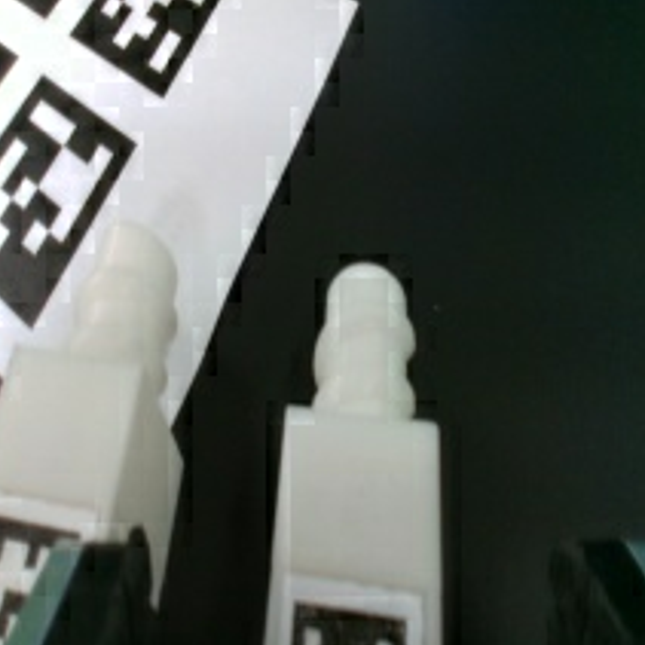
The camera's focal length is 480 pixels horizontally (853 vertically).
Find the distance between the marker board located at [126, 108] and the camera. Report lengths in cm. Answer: About 16.9 cm
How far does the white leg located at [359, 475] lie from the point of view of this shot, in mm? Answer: About 88 mm
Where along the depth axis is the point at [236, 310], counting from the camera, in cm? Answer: About 14.0 cm
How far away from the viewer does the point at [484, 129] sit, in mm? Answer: About 158 mm
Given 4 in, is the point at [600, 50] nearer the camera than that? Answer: No
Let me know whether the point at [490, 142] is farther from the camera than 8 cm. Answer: Yes
